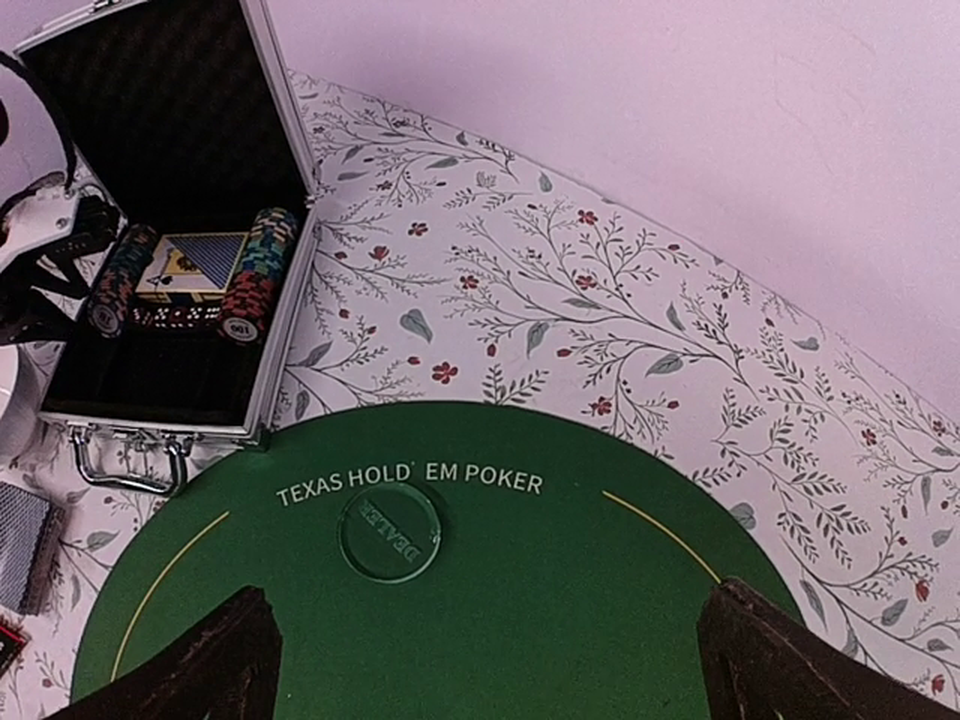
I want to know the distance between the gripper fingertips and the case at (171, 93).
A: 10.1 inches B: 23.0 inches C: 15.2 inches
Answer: C: 15.2 inches
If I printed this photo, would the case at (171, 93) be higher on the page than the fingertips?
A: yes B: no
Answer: A: yes
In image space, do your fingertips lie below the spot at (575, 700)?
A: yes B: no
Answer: B: no
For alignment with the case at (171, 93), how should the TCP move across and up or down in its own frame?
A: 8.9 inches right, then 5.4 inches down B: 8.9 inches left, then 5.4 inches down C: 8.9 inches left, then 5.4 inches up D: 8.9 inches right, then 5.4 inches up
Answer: C: 8.9 inches left, then 5.4 inches up
